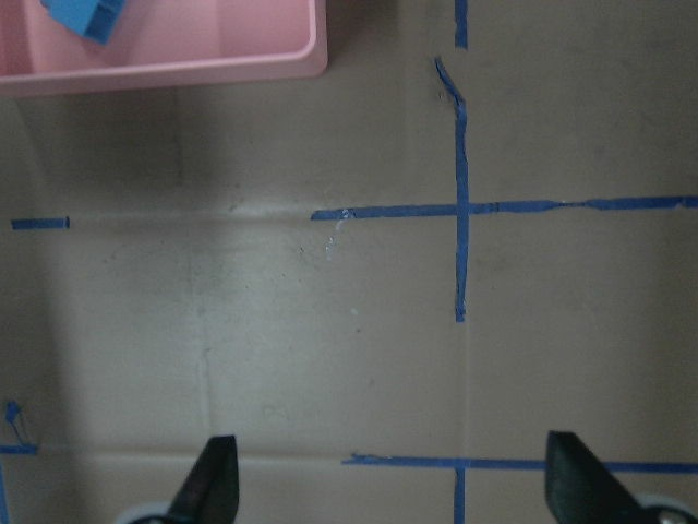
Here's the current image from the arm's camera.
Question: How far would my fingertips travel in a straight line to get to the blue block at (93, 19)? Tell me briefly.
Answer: Around 427 millimetres, I'd say.

